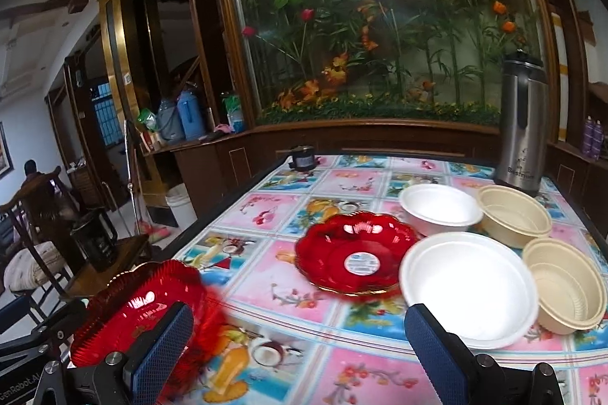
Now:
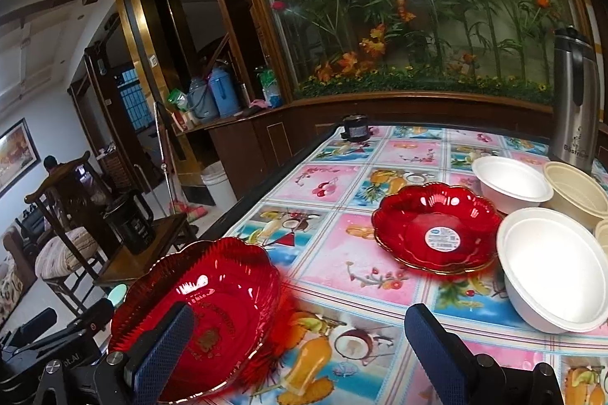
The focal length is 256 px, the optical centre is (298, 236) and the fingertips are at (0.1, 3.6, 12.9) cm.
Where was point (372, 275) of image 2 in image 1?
[291, 295]
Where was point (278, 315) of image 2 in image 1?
[208, 327]
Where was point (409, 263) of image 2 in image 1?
[323, 285]
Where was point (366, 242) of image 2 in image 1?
[292, 266]
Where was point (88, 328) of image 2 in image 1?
[55, 336]
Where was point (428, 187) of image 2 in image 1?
[354, 216]
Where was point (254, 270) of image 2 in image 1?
[191, 289]
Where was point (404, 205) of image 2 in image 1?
[330, 233]
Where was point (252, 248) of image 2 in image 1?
[192, 270]
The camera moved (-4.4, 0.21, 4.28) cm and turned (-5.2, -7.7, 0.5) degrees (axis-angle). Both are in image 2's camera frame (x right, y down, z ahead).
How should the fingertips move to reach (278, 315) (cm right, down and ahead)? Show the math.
Match in image 1: (208, 327)
Lens distortion: too large to triangulate
Estimated depth ≈ 24.6 cm
Right of the camera ≈ -2.1 cm
Down from the camera ≈ 7.9 cm
From the fingertips = (right, down, depth) - fingertips = (-2.1, 7.9, 24.6) - (0.1, 3.6, 12.9) = (-2.2, 4.3, 11.7) cm
If I closed now, would that point be between the fingertips? no
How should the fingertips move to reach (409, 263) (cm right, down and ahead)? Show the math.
Match in image 1: (323, 285)
Lens distortion: too large to triangulate
Estimated depth ≈ 22.5 cm
Right of the camera ≈ 10.4 cm
Down from the camera ≈ 2.6 cm
From the fingertips = (right, down, depth) - fingertips = (10.4, 2.6, 22.5) - (0.1, 3.6, 12.9) = (10.3, -1.0, 9.6) cm
If I closed now, would that point be between the fingertips? no
